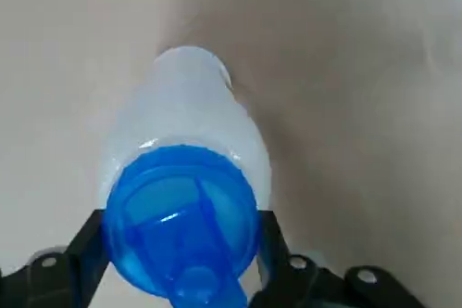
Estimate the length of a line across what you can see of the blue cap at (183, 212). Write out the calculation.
Actual span ≈ 5.8 cm
Endpoints: (169, 298), (195, 147)
Apparent span = sqrt((195 - 169)^2 + (298 - 147)^2) = 153 px
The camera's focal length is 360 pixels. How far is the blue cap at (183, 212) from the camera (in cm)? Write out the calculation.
Depth = focal length * actual span / apparent span = 360 * 5.8 / 153 = 13.6 cm
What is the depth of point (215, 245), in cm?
13.3
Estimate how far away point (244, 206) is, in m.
0.139
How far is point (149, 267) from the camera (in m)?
0.136
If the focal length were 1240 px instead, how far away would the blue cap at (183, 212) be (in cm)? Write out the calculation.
Depth = focal length * actual span / apparent span = 1240 * 5.8 / 153 = 47.0 cm
